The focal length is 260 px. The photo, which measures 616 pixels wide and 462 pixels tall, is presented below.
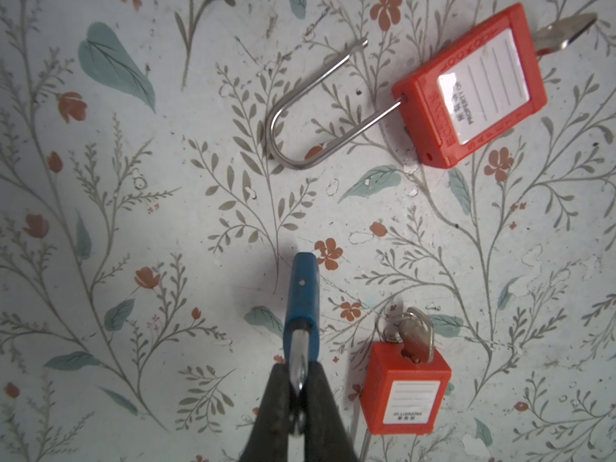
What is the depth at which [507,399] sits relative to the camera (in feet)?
0.609

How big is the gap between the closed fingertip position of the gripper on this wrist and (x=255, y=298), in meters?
0.054

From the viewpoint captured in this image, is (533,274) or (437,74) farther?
(533,274)

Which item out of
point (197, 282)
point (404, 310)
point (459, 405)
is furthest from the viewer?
point (459, 405)

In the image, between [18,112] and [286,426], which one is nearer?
[286,426]

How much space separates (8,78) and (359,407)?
240 millimetres

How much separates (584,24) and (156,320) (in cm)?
22.2

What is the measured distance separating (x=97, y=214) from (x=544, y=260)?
239 millimetres

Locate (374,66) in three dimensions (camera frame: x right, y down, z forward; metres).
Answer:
(0.029, -0.068, 0.115)

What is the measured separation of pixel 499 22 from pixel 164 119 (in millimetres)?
136

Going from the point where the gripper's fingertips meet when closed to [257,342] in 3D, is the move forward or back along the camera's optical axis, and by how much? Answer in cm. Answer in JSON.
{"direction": "forward", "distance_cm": 5.4}

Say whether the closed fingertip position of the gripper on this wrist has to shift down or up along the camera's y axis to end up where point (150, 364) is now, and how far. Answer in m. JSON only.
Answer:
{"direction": "down", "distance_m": 0.021}

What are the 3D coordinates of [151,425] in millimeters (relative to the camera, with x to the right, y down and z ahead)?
(-97, 114, 158)

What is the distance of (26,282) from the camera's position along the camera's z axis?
0.123m

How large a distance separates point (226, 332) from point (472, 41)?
16.7 cm

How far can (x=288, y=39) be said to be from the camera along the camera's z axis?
0.108 metres

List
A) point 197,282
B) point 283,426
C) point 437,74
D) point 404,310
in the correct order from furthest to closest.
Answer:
point 404,310 → point 197,282 → point 437,74 → point 283,426

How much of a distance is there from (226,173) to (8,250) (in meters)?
0.112

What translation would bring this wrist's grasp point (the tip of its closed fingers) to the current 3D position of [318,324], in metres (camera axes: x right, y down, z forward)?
(0.009, -0.017, 0.003)

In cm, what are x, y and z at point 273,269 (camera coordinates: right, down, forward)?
(-1.9, 1.9, 13.7)

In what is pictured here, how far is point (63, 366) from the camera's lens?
0.456 feet

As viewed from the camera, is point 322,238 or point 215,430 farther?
point 215,430

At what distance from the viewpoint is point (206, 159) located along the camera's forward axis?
0.117m

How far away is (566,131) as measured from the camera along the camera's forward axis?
0.442 ft

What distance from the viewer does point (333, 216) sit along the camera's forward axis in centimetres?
13.2

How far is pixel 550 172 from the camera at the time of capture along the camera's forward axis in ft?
0.460

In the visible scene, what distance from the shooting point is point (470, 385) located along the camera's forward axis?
0.583ft
